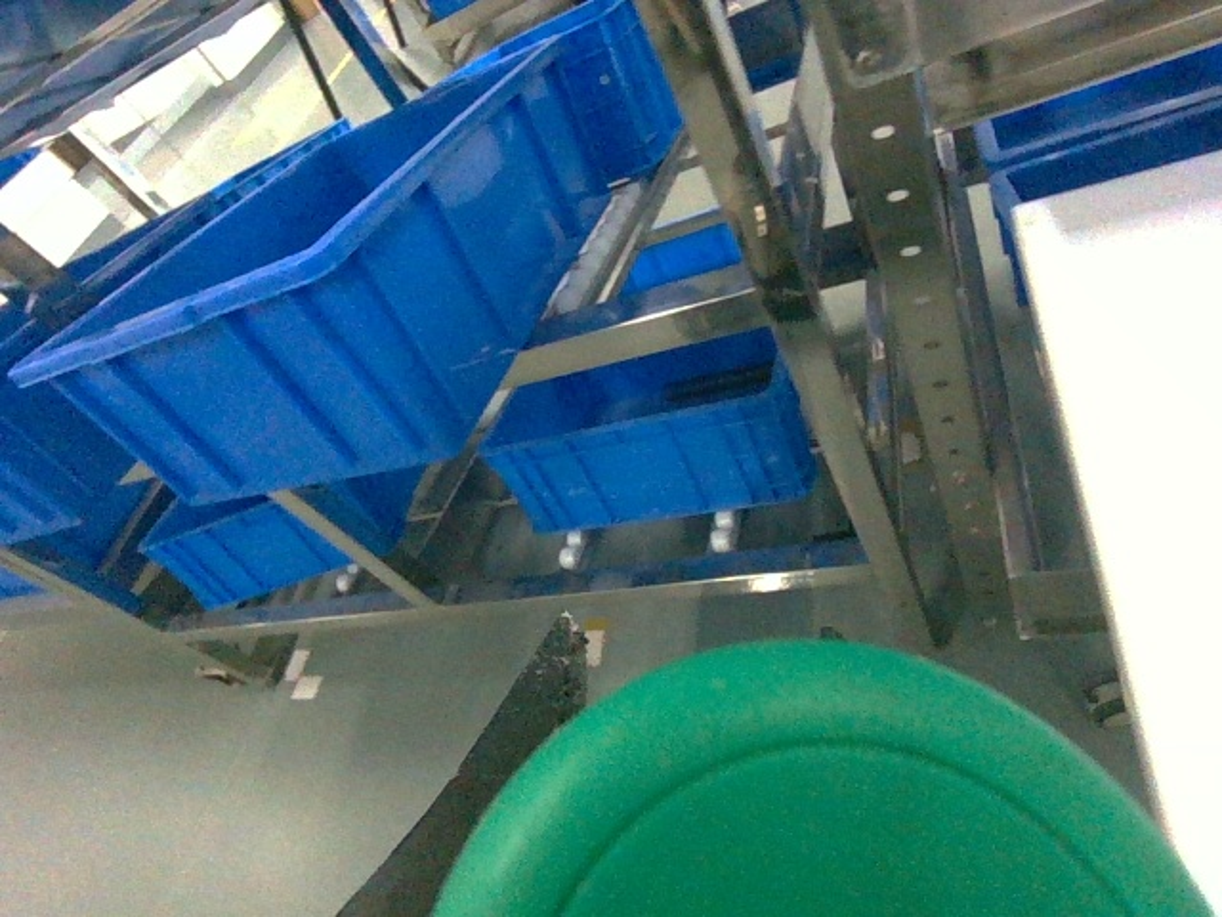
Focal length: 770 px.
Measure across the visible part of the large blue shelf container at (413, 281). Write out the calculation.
Real size ≈ 52.2 cm
Edge pixels: (150, 465), (589, 159)
Size in pixels = sqrt((589 - 150)^2 + (465 - 159)^2) = 535 px
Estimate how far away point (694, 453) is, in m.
0.967
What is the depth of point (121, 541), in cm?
146.1
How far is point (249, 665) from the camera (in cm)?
163.7
